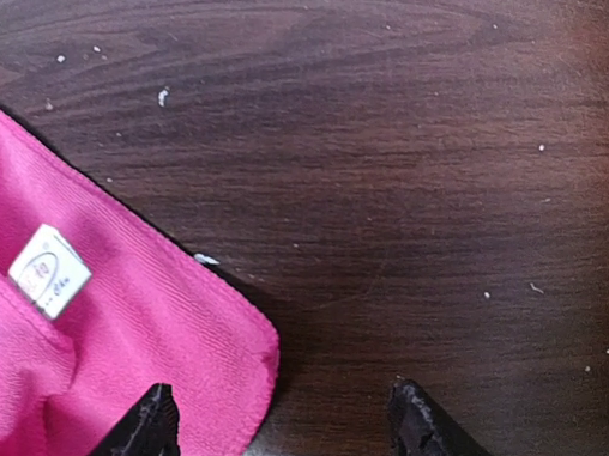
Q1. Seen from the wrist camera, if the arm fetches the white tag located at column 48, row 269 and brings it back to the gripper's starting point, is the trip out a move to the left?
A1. yes

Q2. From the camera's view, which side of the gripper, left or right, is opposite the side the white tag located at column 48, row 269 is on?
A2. right

